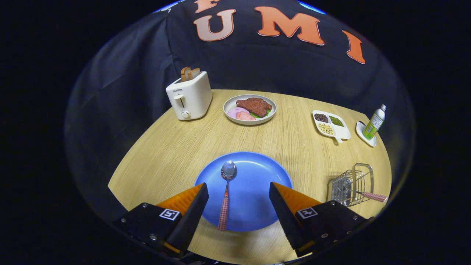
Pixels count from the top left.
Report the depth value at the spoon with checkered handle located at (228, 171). approximately 26.4 centimeters
